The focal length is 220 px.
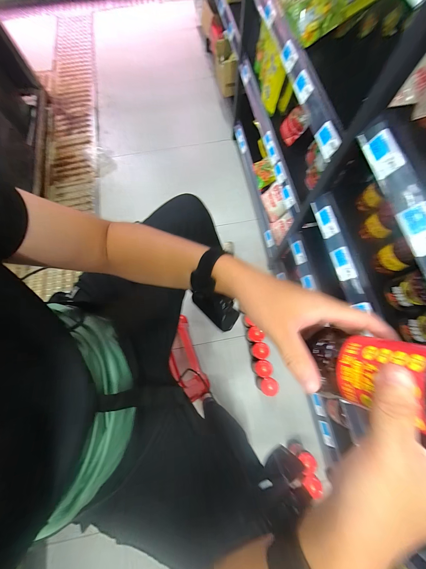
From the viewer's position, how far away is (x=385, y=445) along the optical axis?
13.6 centimetres

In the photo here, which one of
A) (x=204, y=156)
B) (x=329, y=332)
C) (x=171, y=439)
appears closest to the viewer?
(x=329, y=332)

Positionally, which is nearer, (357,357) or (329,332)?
(357,357)

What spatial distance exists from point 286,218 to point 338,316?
83.0 cm

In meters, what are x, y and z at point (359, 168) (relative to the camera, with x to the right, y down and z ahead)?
(0.343, -0.271, 0.506)

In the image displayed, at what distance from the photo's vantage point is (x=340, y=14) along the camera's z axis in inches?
21.69

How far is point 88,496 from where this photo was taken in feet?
1.020

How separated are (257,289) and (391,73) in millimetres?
422

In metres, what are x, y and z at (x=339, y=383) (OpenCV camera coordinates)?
(0.105, 0.082, 0.179)

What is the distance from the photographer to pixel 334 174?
53.8cm

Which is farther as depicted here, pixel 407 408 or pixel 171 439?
pixel 171 439

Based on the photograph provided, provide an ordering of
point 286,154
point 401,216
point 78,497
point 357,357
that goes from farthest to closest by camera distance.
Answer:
point 286,154 > point 401,216 > point 78,497 > point 357,357

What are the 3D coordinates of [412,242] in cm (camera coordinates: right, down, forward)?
(32.5, -6.8, 35.2)

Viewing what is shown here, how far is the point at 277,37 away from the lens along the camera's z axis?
0.704 meters

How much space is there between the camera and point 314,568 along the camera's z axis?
149 millimetres

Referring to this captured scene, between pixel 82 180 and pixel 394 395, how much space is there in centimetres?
168.4

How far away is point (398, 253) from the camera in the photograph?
0.452 m

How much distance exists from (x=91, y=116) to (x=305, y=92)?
1.611m

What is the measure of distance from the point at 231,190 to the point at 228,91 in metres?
0.623

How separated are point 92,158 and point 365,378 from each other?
172.9 cm

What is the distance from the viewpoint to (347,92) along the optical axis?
0.777m

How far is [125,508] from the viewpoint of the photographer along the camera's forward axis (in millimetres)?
365

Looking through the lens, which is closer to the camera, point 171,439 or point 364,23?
point 171,439
